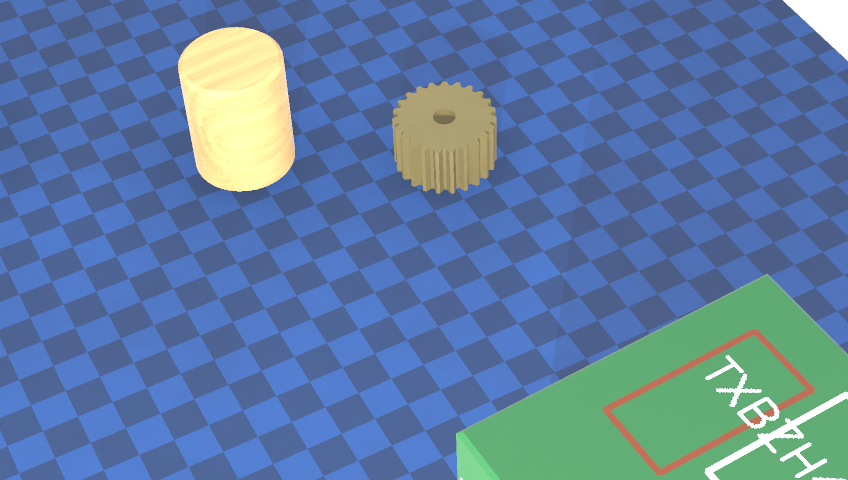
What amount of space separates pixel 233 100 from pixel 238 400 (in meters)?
0.100

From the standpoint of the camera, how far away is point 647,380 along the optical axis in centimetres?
26.3

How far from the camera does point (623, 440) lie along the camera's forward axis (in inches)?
10.07

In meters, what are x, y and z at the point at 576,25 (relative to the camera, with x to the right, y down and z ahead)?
(0.058, -0.082, 0.642)

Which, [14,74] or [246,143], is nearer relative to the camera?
[246,143]

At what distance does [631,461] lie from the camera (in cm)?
25.3

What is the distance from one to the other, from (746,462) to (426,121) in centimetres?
34.0

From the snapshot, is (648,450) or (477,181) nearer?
(648,450)

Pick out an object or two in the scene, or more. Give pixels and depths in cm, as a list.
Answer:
- gear (445, 137): 57.5 cm

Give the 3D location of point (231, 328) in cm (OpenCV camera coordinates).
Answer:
(-6.2, 2.9, 54.6)

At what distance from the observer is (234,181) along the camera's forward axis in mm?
583

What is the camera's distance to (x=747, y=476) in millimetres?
251

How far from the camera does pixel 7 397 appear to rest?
1.740 feet

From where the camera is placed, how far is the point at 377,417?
52.0 centimetres

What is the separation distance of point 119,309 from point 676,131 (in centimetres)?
20.6

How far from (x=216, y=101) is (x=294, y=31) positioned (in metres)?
0.098

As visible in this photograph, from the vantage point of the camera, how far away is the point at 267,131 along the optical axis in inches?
22.47
